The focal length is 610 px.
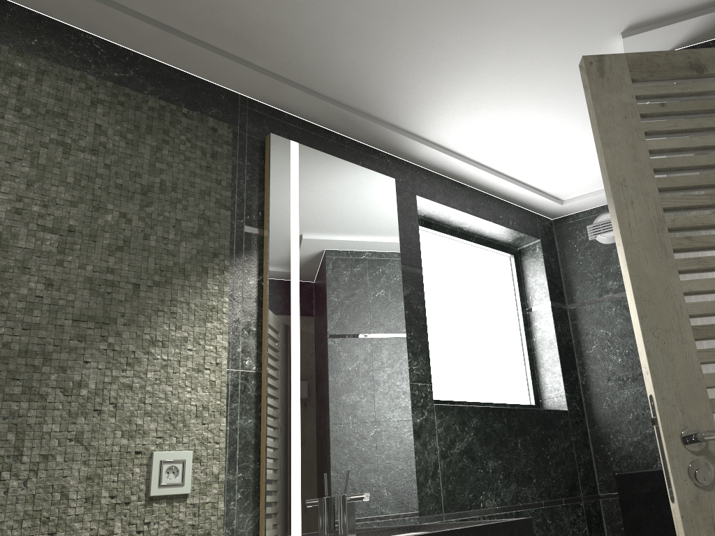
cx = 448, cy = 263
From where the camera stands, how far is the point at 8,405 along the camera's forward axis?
1658mm

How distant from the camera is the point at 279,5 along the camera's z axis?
218cm

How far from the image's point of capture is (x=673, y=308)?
5.51 ft

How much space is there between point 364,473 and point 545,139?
73.6 inches

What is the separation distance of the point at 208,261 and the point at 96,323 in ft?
1.44

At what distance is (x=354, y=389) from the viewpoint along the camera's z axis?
2.43 m

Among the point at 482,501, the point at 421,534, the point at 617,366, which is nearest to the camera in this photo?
the point at 421,534

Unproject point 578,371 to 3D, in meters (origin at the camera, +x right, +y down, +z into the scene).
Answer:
(0.78, 0.66, 3.70)

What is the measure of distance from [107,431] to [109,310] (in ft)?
1.22

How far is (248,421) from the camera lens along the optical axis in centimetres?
213

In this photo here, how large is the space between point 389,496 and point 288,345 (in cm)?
72

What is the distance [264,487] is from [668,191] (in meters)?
1.63

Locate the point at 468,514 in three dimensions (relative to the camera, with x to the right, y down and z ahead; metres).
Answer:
(0.08, 1.12, 2.71)

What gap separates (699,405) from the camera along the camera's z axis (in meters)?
1.59

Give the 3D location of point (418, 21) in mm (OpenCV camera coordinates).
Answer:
(-114, -917, 2310)

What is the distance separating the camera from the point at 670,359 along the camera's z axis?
1.63 meters

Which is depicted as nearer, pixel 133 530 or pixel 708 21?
pixel 133 530

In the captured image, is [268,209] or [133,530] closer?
[133,530]

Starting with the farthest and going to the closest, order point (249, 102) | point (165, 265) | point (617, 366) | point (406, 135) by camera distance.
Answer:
point (617, 366)
point (406, 135)
point (249, 102)
point (165, 265)

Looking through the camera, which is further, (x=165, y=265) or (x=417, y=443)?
(x=417, y=443)

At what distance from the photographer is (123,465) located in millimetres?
1809

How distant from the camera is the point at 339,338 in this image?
246 centimetres

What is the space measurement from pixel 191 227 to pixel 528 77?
154 cm
